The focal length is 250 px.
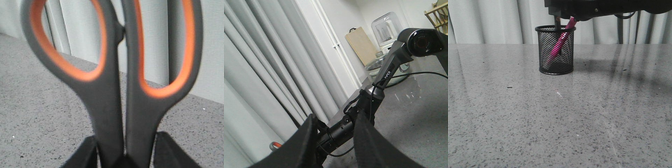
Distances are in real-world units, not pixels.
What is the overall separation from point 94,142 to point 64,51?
1.783 feet

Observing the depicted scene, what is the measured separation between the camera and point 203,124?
1.095 feet

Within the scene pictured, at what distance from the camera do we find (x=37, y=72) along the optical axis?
0.538 m

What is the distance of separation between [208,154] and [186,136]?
0.038m

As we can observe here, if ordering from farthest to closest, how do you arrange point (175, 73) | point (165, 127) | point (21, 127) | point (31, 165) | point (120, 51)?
point (120, 51) → point (175, 73) → point (21, 127) → point (165, 127) → point (31, 165)

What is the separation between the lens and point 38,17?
0.088 metres

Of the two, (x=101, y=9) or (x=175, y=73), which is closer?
(x=101, y=9)

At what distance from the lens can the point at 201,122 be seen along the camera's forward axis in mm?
338

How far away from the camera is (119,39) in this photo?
90 millimetres

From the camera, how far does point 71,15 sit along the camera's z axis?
53.6cm

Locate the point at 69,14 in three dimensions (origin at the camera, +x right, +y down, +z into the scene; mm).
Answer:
(-91, -149, 539)

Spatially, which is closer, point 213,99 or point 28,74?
point 213,99

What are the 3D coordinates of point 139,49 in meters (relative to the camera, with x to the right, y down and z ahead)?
(0.010, -0.013, 0.090)

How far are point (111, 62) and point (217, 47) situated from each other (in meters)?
0.295

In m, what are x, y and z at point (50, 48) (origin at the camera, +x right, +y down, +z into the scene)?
(-0.022, -0.013, 0.091)

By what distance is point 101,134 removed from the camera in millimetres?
99

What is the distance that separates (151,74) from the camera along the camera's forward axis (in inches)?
17.88

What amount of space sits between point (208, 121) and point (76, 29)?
0.346 metres

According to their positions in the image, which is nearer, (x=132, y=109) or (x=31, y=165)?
(x=132, y=109)

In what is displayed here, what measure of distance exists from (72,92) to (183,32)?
21.8 centimetres

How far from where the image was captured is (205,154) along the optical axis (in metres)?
0.286

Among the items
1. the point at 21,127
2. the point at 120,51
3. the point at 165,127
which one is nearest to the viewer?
the point at 165,127
